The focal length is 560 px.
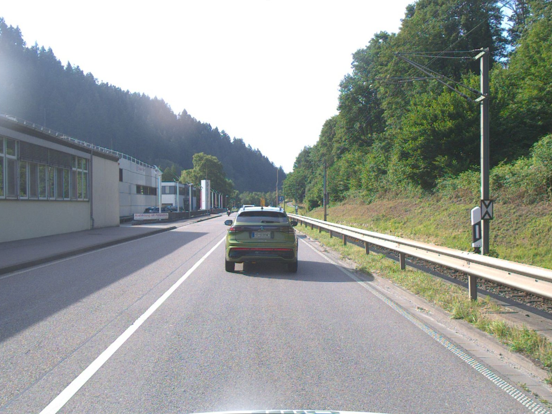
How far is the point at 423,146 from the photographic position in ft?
148

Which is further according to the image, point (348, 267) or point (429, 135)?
point (429, 135)

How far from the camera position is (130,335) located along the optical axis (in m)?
6.53

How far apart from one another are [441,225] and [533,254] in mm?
12192

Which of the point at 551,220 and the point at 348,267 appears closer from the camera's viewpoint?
the point at 348,267

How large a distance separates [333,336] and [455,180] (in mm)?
37420

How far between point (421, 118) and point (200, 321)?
41319mm

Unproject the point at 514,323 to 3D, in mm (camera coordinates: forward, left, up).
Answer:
(6886, -2917, -1353)

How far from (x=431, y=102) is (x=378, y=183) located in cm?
2043

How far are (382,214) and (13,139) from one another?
34455 mm

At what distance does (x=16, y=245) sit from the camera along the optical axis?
60.0 ft

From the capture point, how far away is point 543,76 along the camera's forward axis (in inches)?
1845

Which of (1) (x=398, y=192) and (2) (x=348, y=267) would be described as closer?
(2) (x=348, y=267)

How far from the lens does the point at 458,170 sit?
1712 inches

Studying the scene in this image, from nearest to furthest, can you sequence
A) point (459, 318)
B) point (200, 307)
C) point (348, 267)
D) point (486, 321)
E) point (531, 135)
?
1. point (486, 321)
2. point (459, 318)
3. point (200, 307)
4. point (348, 267)
5. point (531, 135)

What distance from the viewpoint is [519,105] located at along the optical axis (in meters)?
42.6

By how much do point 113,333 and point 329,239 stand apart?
17.2 meters

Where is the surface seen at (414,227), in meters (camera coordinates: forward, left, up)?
(39.21, -9.68, -1.39)

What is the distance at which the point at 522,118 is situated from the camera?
45.8m

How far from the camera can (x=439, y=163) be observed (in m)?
43.4

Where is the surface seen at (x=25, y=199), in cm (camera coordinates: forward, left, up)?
(2129, 967, 25)

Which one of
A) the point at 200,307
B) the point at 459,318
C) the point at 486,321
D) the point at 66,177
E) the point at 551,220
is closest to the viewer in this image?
the point at 486,321

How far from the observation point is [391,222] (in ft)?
144
